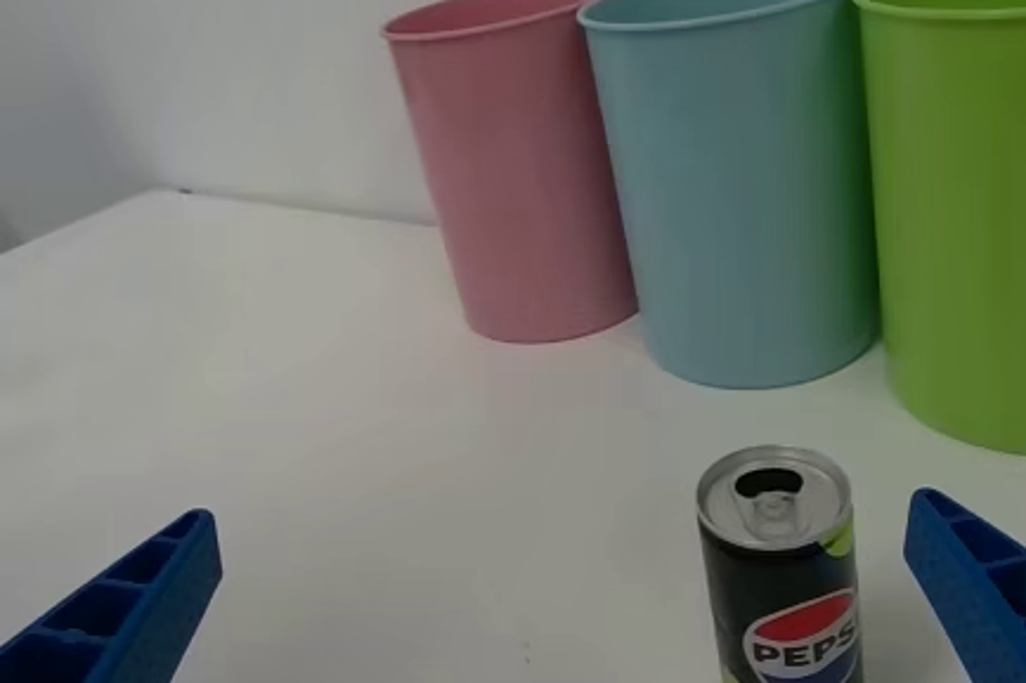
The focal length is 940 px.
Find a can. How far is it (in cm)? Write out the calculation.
Location: (783, 601)
Edges: (710, 607), (859, 596)
Apparent span = sqrt((859 - 710)**2 + (607 - 596)**2) = 149 px
True span ~ 5.0 cm
Distance = focal length * true span / apparent span = 940 * 5.0 / 149 = 31.5 cm
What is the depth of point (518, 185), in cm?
59.4
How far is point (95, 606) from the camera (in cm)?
12.0
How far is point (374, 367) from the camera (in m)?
0.660
